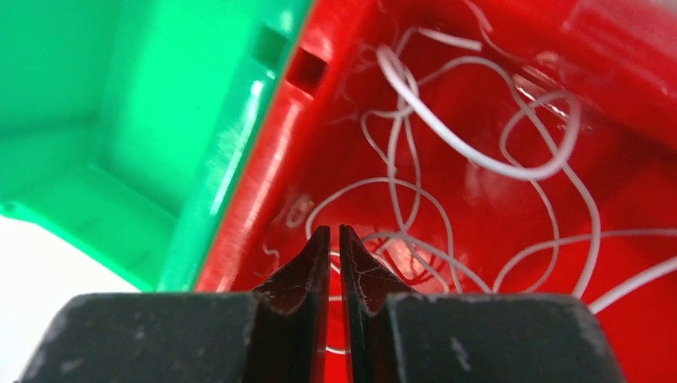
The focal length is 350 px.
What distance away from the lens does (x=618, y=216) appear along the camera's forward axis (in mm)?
134

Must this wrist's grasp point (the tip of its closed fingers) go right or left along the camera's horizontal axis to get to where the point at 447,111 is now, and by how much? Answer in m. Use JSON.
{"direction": "right", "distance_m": 0.045}

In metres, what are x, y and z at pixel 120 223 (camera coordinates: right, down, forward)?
(-0.112, 0.016, 0.178)

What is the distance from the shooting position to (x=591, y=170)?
0.426ft

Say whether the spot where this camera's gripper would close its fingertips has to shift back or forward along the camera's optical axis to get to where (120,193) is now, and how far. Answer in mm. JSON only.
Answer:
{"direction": "forward", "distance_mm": 41}

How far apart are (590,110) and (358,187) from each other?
90mm

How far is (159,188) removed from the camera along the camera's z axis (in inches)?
7.45

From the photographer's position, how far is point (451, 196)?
0.486 feet

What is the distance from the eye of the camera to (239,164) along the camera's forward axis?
0.091 metres

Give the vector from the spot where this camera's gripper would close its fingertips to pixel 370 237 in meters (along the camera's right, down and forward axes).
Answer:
(0.018, 0.004, 0.012)

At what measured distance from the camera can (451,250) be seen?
6.12 inches

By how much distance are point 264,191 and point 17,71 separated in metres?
0.133

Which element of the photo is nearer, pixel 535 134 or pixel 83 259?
pixel 535 134

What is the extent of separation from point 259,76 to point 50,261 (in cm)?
25.2

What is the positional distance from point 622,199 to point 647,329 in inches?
2.46

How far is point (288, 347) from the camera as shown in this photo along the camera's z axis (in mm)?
45

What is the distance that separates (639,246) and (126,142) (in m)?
0.243

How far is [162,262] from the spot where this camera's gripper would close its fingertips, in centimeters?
9.0

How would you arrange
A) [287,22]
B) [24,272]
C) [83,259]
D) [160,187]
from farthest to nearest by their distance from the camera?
1. [24,272]
2. [83,259]
3. [160,187]
4. [287,22]

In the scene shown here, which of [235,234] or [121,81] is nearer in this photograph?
[235,234]

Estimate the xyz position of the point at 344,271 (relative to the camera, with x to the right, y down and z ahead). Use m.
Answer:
(0.002, 0.021, 0.093)

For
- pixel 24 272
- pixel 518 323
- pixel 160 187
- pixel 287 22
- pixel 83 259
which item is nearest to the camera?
pixel 518 323

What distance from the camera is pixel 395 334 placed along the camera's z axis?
31mm

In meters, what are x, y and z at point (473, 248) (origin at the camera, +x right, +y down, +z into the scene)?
(0.061, 0.025, 0.154)

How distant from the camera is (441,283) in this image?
0.162 m

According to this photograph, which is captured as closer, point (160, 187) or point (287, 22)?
point (287, 22)
